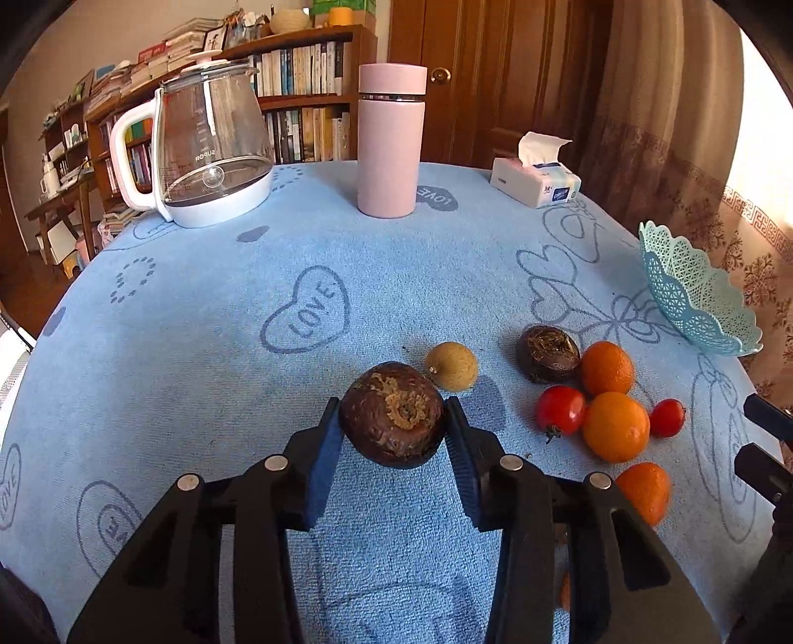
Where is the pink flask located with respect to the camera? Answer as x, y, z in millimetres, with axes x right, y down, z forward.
(-1, -207, 208)

